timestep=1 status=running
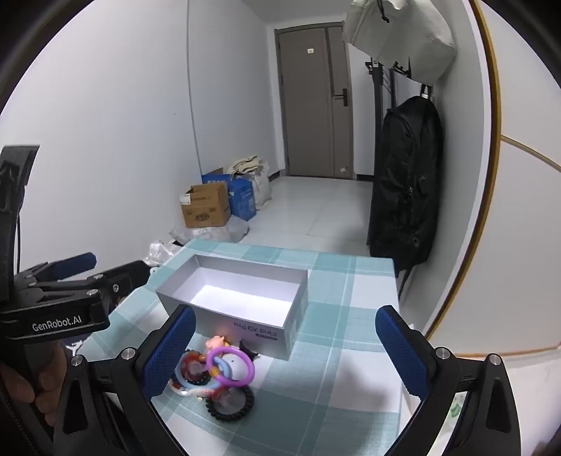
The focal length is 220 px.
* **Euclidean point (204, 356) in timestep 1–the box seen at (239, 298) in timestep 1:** 116 mm
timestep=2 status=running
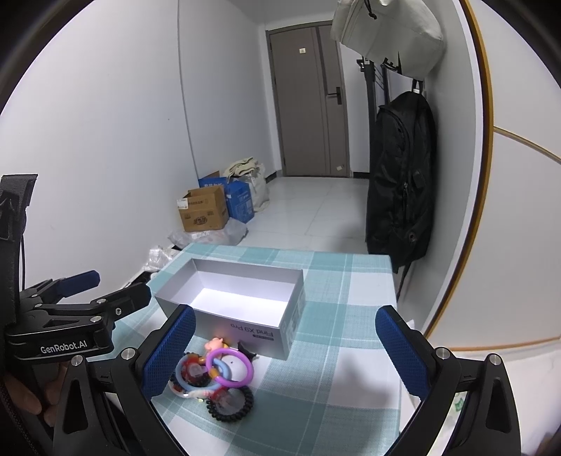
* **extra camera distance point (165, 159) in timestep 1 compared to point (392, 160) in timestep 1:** 641 mm
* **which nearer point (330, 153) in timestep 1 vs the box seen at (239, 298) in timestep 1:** the box seen at (239, 298) in timestep 1
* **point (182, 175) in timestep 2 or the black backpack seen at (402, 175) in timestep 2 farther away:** point (182, 175) in timestep 2
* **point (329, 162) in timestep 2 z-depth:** 2386 mm
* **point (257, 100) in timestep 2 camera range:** 1972 mm
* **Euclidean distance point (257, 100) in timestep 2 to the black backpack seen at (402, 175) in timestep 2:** 2192 mm
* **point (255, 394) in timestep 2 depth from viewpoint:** 185 mm
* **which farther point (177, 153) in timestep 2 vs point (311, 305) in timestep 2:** point (177, 153) in timestep 2
